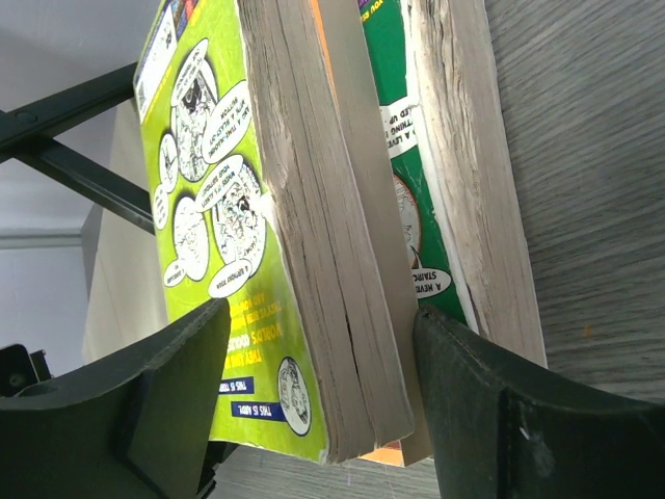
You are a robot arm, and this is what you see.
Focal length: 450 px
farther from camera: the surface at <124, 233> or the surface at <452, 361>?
Farther: the surface at <124, 233>

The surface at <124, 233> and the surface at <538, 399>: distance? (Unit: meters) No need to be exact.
The distance is about 0.46 metres.

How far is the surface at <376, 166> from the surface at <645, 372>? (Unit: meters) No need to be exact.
That's roughly 0.10 metres.

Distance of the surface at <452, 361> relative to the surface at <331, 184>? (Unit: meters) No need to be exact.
They're about 0.06 metres apart.

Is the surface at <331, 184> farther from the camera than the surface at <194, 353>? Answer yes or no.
Yes.

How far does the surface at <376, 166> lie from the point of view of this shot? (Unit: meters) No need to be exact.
About 0.14 metres from the camera.

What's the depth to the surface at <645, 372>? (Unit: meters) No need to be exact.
Estimated at 0.12 metres.

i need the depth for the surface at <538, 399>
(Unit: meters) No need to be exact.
The surface at <538, 399> sits about 0.07 metres away.

